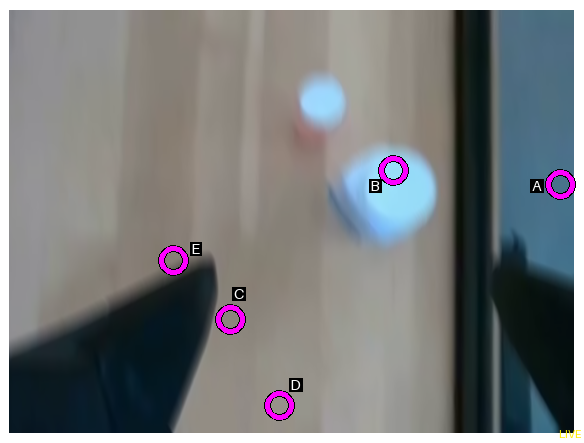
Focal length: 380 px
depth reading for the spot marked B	19.6 cm
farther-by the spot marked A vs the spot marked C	89.6 cm
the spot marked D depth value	26.5 cm
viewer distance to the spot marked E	26.6 cm
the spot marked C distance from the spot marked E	5.6 cm
